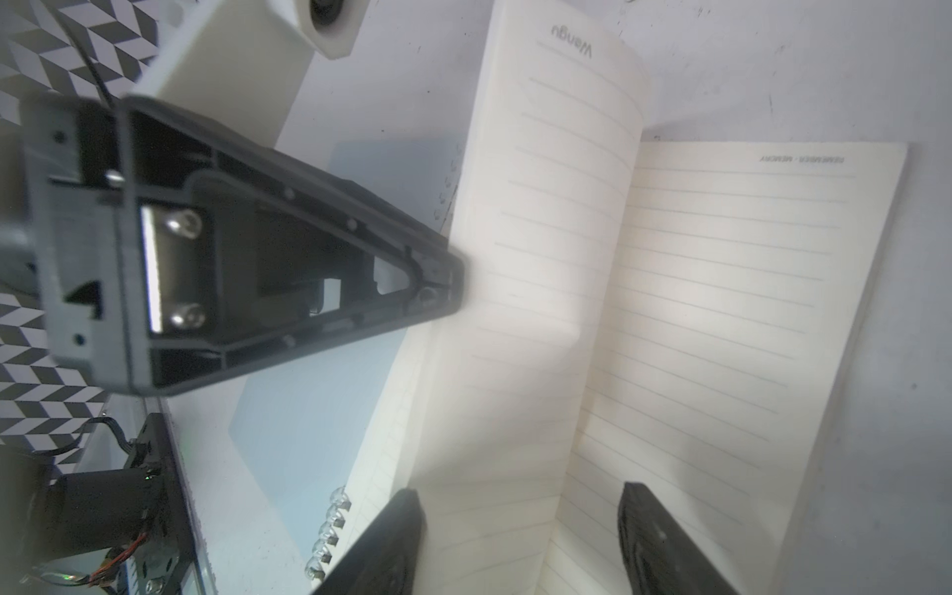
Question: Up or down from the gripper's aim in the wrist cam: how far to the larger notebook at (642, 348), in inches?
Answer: 0.7 up

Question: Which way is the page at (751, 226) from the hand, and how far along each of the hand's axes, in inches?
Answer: 3.5 right, 2.3 up, 2.1 forward

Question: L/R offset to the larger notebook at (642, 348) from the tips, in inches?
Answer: 2.2 right

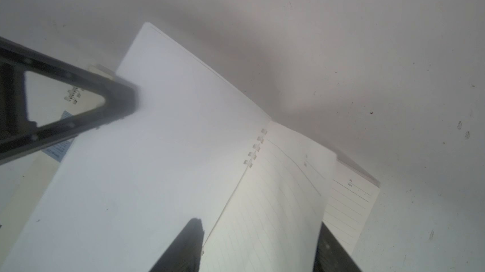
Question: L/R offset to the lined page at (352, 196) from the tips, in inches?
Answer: 5.1 right

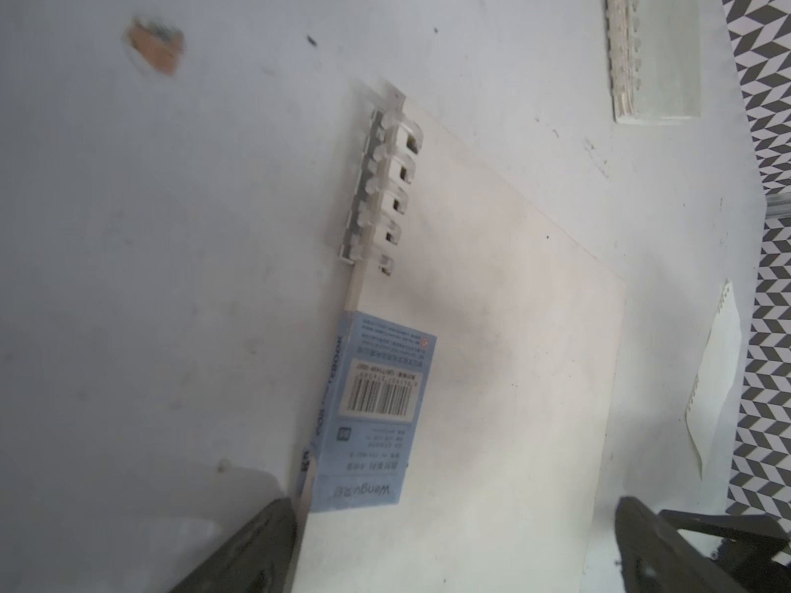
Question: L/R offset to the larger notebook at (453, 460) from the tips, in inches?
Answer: 0.4 right

